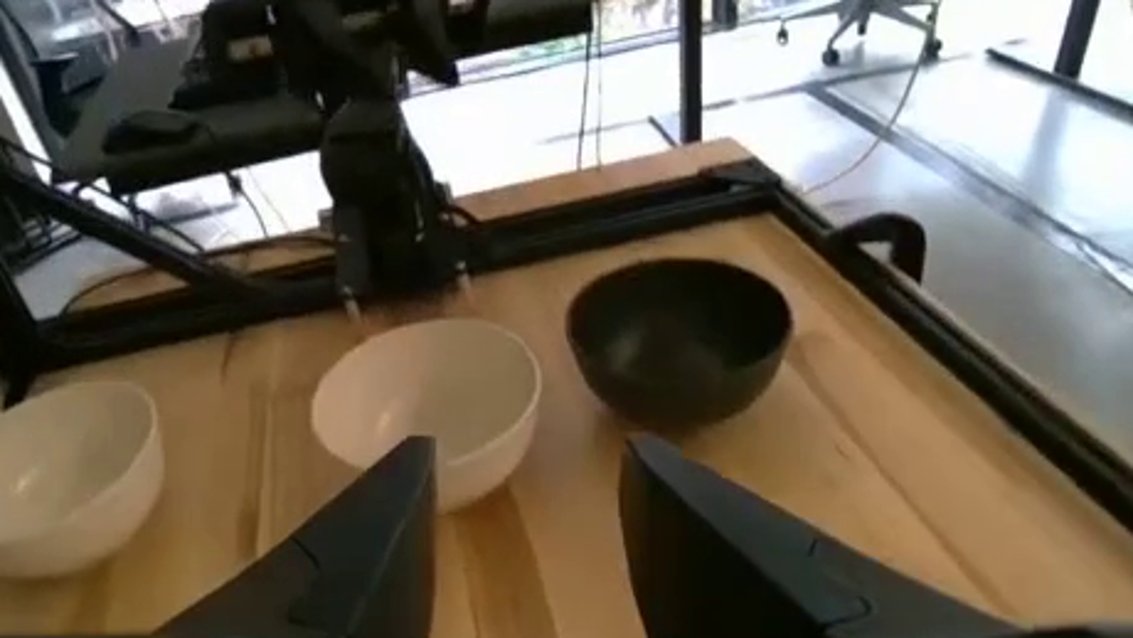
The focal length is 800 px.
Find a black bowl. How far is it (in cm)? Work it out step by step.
Position in the image: (678, 321)
Endpoints: (582, 373), (786, 306)
Span in the image = √((786 - 582)² + (373 - 306)²) = 215 px
Real span ≈ 14.9 cm
Distance = focal length · real span / span in the image = 800 · 14.9 / 215 = 55.4 cm
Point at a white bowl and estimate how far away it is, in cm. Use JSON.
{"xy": [43, 491], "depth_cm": 57.7}
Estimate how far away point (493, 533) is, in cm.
51.6
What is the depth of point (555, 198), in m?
0.875
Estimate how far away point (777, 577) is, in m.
0.067
